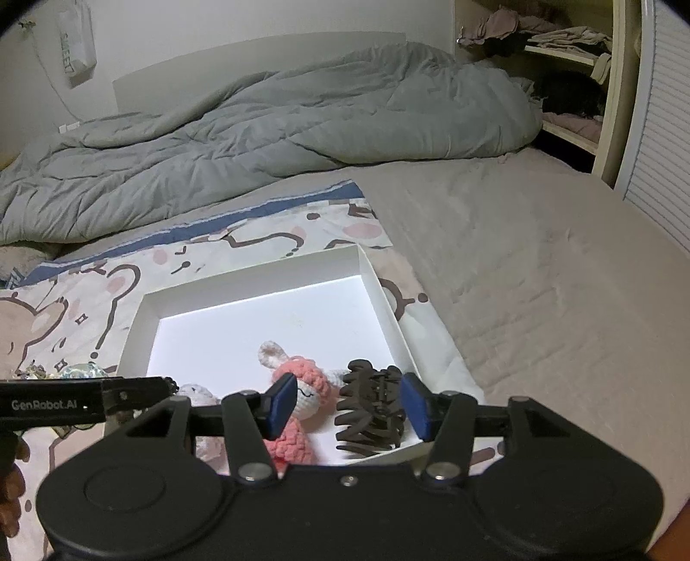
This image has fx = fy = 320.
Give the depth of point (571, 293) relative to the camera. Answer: It's about 16.2 inches away.
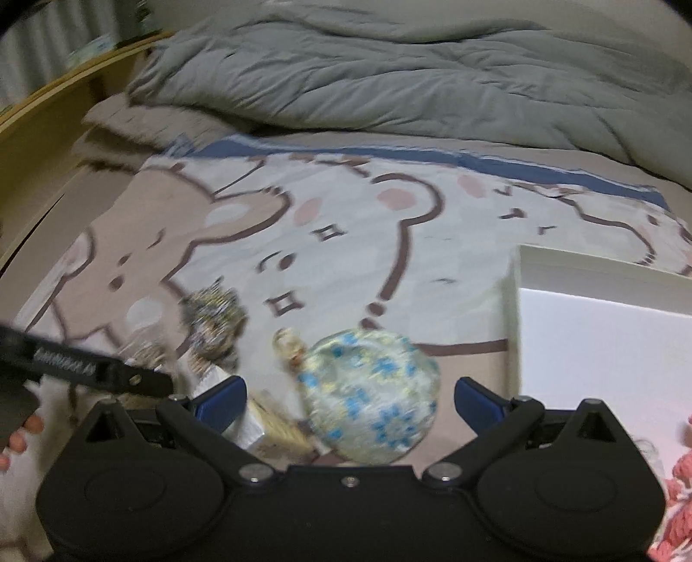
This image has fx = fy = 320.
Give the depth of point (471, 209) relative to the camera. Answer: It's about 13.8 inches away.
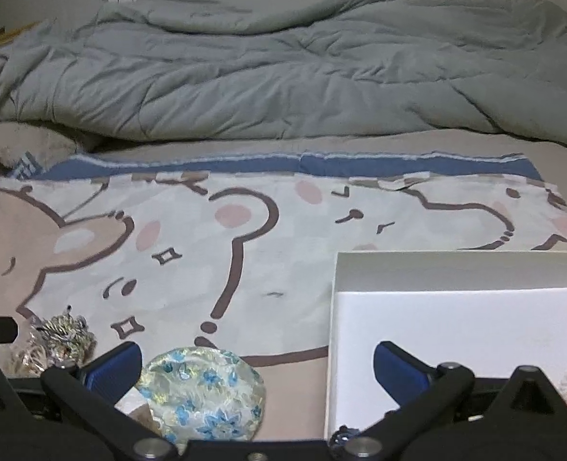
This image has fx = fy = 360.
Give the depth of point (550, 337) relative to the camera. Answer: It's about 10.5 inches away.
